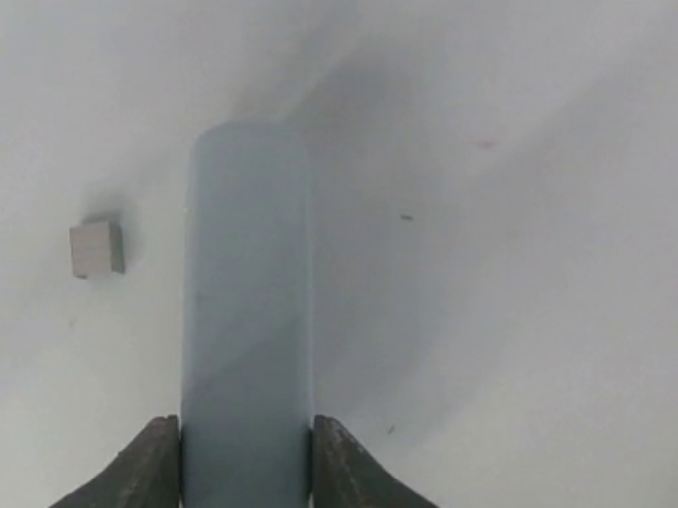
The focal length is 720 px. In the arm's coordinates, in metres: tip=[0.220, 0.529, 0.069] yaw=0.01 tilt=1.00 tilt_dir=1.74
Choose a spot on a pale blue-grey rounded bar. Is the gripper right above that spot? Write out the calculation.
Pale blue-grey rounded bar: pixel (249, 293)
Spot straight below the gripper: (245, 433)
Offset right in the image ~ 0.002 m
Offset up in the image ~ 0.028 m
Image right, in the arm's axes = (cos(yaw), sin(yaw)) = (cos(0.01), sin(0.01)) = (1.000, 0.010)
Image up, in the arm's axes = (-sin(yaw), cos(yaw)) = (-0.010, 1.000)
Move = offset right * image right + offset up * image up = 0.002 * (1.000, 0.010) + 0.028 * (-0.010, 1.000) = (0.002, 0.028) m
New position = tip + move = (0.220, 0.529) + (0.002, 0.028) = (0.222, 0.557) m
Distance to move = sqrt(0.002**2 + 0.028**2) = 0.028 m
Lined up (within 0.02 m)? 0.028 >= 0.02, so no
